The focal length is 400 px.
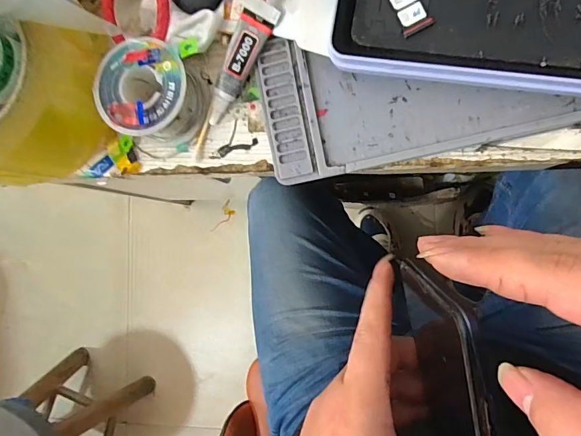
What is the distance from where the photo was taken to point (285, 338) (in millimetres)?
462

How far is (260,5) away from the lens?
0.747ft

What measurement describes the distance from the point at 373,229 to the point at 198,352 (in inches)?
22.22

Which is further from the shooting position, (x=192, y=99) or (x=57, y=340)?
(x=57, y=340)

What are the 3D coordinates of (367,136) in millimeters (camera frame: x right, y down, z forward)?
(44, -46, 222)

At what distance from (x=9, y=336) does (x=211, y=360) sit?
626 millimetres

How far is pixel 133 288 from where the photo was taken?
44.30 inches

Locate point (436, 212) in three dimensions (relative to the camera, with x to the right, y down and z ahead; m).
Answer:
(0.352, -0.012, 0.927)

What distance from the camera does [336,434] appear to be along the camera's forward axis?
19.0 centimetres

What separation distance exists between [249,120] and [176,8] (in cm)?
8.0

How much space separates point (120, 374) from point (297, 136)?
1102 millimetres

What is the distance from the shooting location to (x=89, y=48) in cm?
26.2

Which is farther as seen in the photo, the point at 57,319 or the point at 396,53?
the point at 57,319

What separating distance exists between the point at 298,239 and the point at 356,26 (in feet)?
1.09

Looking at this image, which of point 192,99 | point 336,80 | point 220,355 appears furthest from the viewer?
point 220,355

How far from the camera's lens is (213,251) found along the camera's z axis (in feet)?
3.59

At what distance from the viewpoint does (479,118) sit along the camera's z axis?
0.20 meters

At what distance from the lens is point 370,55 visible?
0.20 meters

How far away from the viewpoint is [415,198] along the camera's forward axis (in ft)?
2.35

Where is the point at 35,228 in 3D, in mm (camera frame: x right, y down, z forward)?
(-667, 28, 1137)

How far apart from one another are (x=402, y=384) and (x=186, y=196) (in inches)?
34.53

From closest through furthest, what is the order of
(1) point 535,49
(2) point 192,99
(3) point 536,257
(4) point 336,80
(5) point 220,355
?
1. (3) point 536,257
2. (1) point 535,49
3. (4) point 336,80
4. (2) point 192,99
5. (5) point 220,355

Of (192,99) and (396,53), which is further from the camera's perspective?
(192,99)
